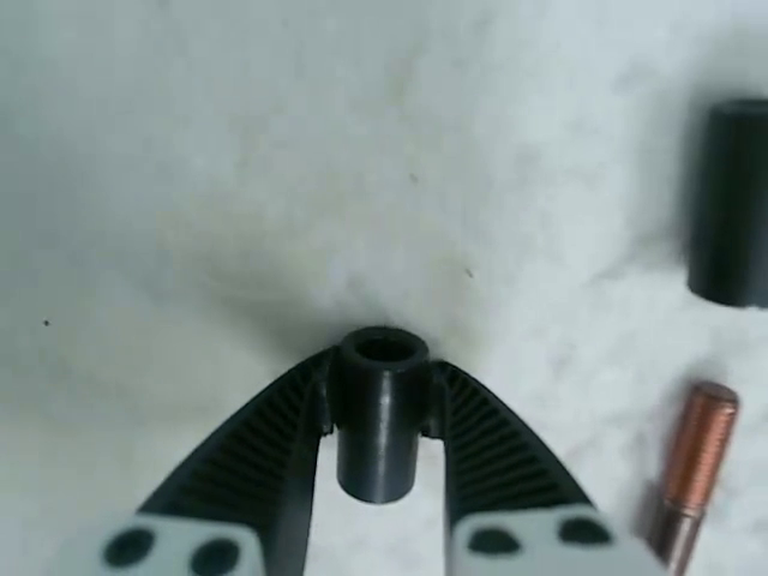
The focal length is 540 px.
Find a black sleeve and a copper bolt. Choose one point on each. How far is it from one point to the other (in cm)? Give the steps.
Black sleeve: pixel (381, 419), depth ≈ 11.1 cm
Copper bolt: pixel (691, 474), depth ≈ 12.0 cm
Difference in the image plane ≈ 7.0 cm
Depth difference = 12.0 − 11.1 = 0.9 cm
Straight-line distance = √(difference in the image plane² + depth difference²) = √(7.0² + 0.9²) = 7.1 cm
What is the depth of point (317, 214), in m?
0.10
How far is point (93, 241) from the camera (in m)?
0.11
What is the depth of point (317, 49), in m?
0.09
